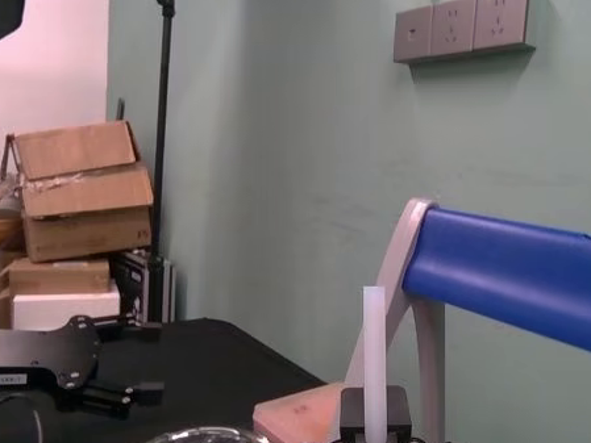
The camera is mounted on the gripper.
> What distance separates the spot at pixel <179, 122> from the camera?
Around 1.84 m.
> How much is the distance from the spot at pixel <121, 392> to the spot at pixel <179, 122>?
Around 1.53 m.
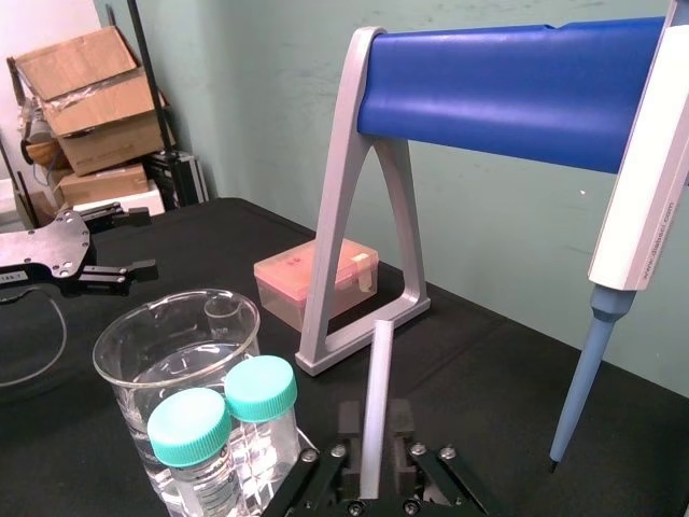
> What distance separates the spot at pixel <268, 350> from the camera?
Around 0.42 m.
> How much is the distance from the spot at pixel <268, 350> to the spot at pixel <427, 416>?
Around 0.17 m.
